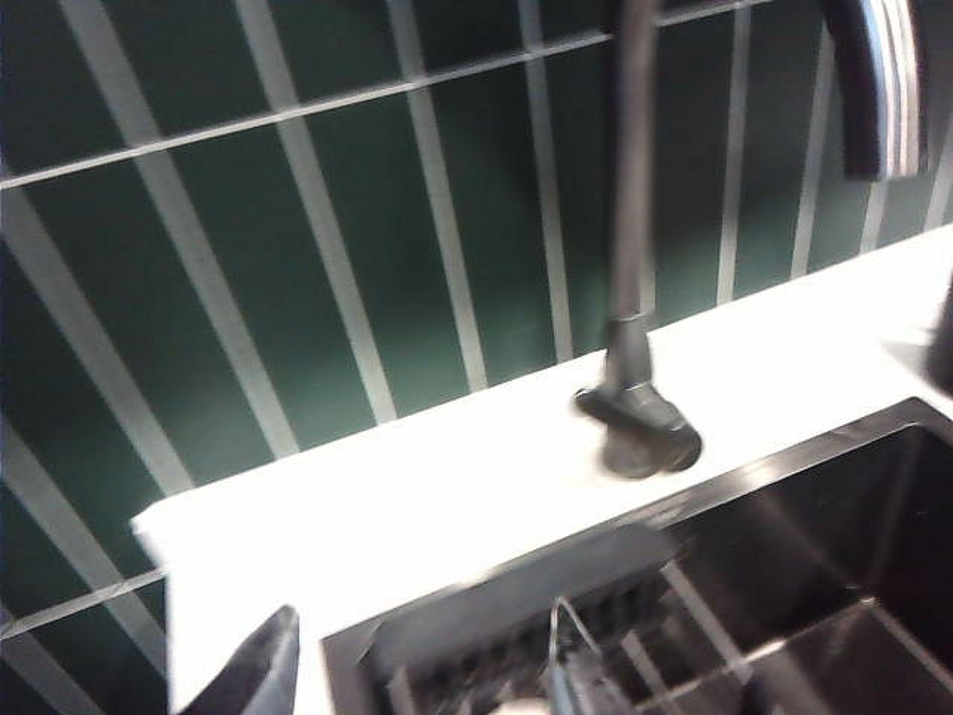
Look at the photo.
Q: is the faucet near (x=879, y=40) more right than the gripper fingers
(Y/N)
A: Y.
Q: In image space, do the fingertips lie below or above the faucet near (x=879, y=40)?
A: Below.
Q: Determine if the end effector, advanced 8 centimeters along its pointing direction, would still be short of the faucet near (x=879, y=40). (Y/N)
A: Y.
